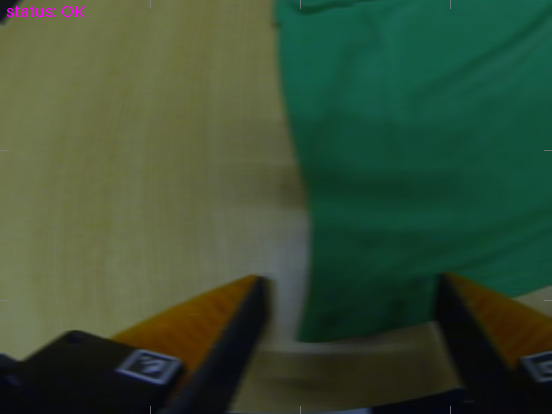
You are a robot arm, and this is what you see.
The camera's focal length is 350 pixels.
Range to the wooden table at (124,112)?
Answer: ~20.2 centimeters
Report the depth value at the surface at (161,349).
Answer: ~9.8 centimeters
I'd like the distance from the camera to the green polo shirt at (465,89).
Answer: ~17.2 centimeters
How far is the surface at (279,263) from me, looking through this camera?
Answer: ~16.6 centimeters
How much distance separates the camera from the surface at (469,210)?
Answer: ~15.5 centimeters
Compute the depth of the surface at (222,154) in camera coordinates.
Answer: ~18.5 centimeters
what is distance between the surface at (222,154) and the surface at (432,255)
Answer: ~12.5 centimeters
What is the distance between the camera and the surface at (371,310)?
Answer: ~15.2 centimeters
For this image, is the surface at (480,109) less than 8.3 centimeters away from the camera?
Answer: no
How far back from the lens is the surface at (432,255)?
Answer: ~15.3 centimeters
